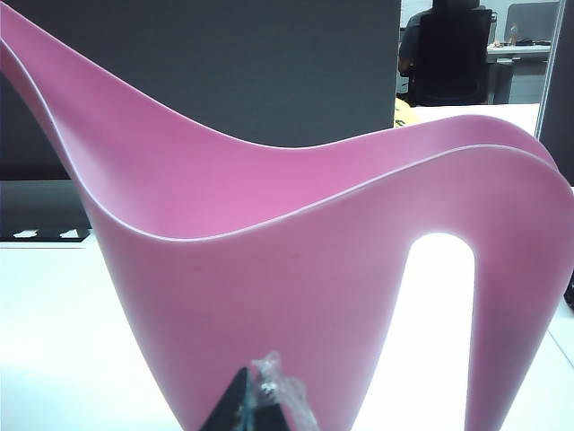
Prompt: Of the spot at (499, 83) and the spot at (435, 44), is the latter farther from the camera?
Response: no

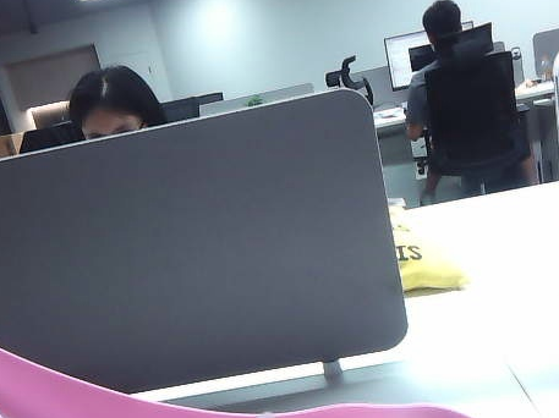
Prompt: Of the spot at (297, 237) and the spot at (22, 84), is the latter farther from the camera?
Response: yes

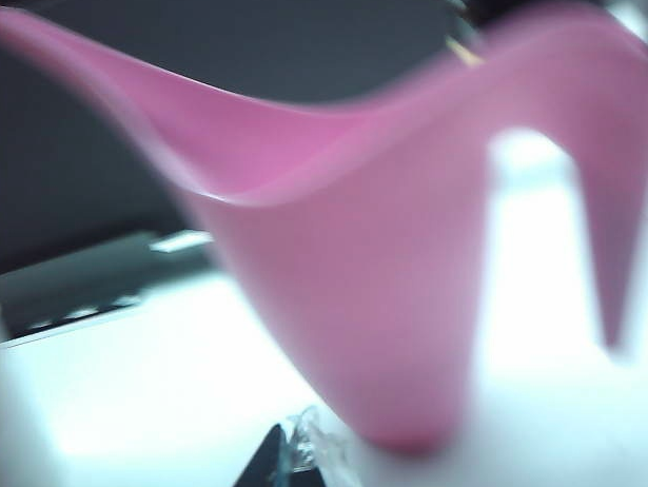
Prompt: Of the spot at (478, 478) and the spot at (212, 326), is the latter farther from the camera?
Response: yes

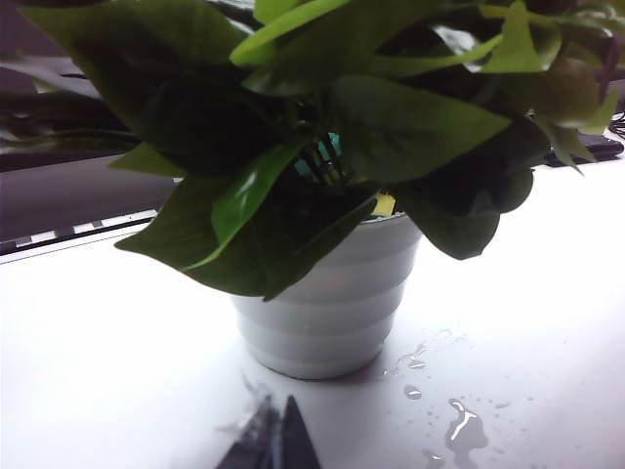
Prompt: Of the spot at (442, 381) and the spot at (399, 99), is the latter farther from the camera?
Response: no

